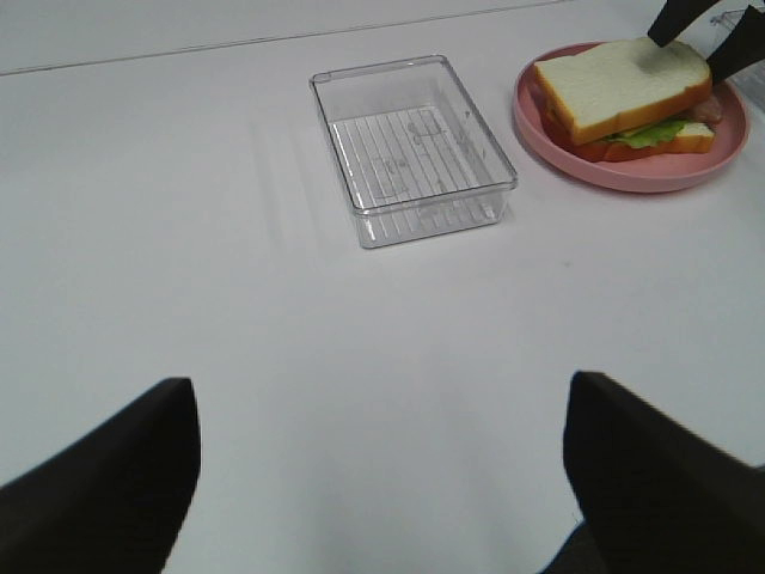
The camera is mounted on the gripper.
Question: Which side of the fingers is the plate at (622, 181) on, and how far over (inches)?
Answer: right by 8.2 in

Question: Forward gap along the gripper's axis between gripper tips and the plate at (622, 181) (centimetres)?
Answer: 38.5 cm

